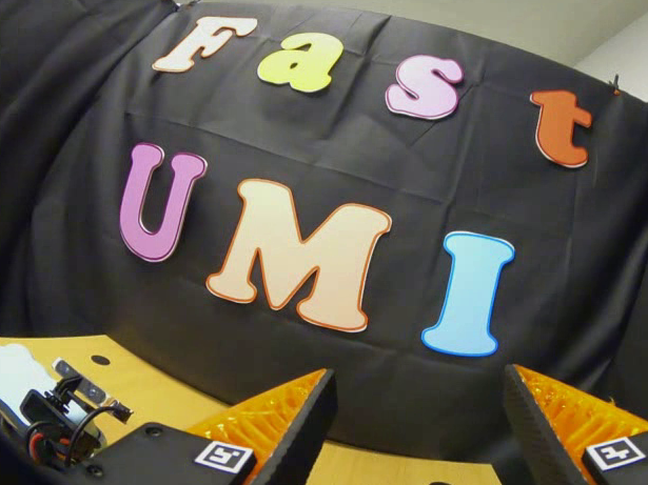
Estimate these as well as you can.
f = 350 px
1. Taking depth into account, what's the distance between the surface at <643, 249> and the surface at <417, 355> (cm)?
around 70.6 cm
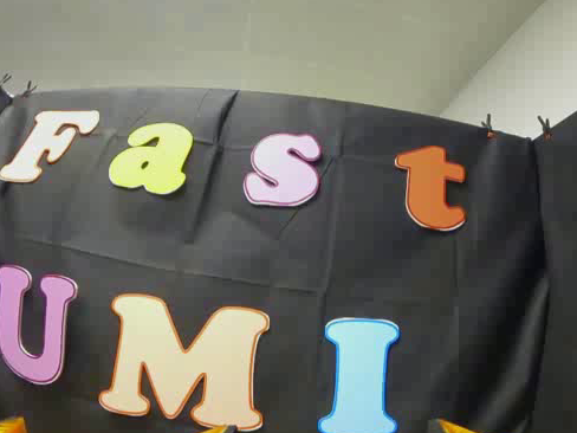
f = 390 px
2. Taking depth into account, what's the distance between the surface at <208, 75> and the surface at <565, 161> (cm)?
around 245.0 cm
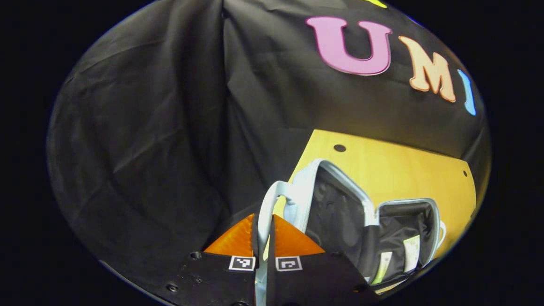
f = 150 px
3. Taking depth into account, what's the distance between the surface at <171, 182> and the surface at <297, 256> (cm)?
around 54.4 cm
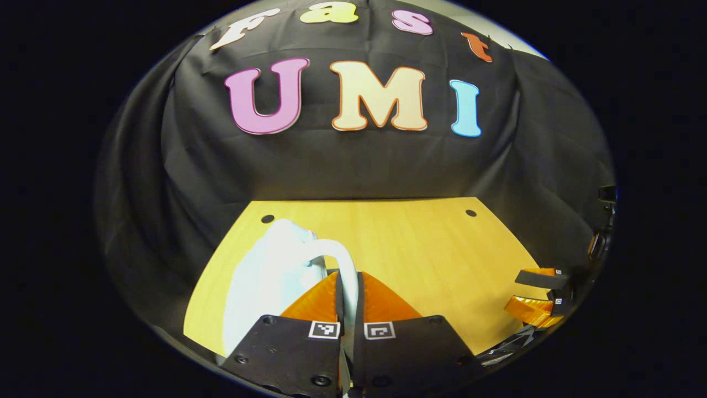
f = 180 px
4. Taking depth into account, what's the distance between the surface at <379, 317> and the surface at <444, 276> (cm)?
around 46.1 cm
